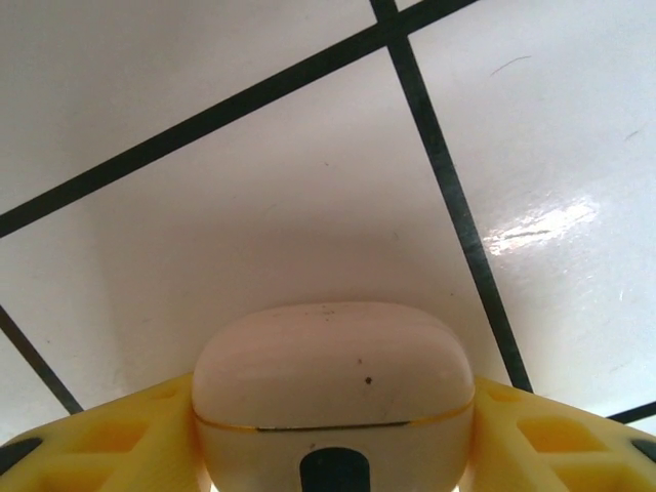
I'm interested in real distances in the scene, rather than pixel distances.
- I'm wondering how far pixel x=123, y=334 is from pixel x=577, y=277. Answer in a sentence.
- My estimate is 9.9 cm.
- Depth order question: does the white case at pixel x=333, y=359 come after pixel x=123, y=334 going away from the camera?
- no
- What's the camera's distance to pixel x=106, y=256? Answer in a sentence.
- I'd estimate 8.4 cm.
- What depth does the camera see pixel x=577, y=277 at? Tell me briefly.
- Maybe 8.4 cm.
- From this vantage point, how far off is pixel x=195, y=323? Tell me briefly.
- Around 8.9 cm.
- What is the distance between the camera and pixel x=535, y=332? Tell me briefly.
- 8.8 cm.
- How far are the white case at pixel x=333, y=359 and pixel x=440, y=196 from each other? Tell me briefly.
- Approximately 3.7 cm.
